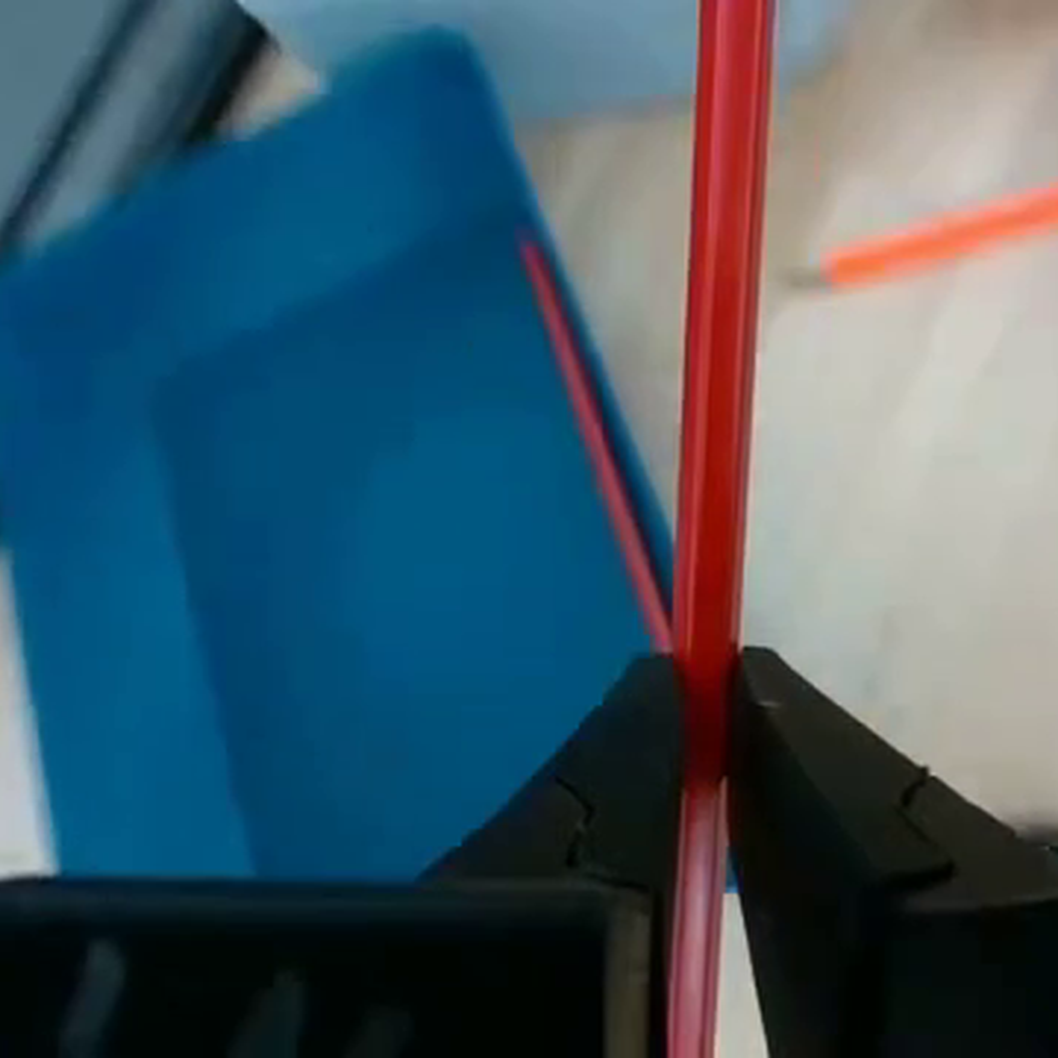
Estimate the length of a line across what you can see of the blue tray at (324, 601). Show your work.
Physical size ≈ 16.9 cm
Edges: (12, 557), (570, 416)
Apparent size = sqrt((570 - 12)^2 + (557 - 416)^2) = 576 px
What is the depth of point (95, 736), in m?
0.263
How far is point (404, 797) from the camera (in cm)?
29.1
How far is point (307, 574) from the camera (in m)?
0.319
